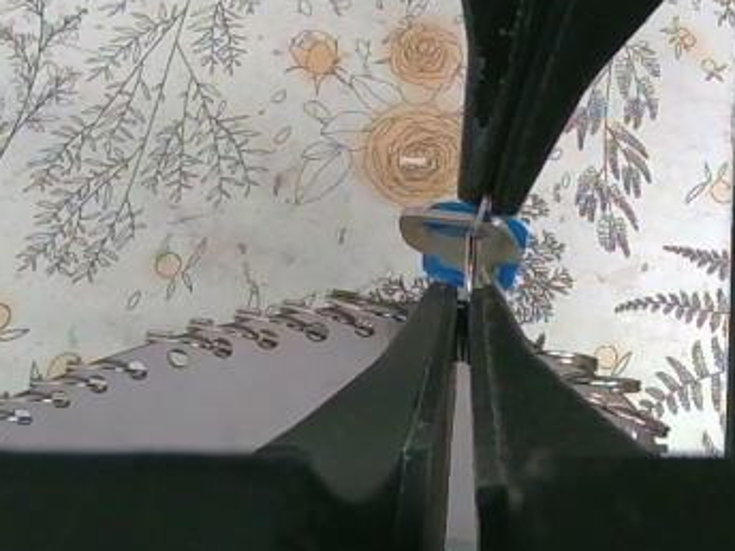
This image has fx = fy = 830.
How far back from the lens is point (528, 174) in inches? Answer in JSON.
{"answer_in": 5.4}

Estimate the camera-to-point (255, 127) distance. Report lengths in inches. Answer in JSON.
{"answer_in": 11.2}

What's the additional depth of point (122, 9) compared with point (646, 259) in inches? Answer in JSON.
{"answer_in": 1.7}

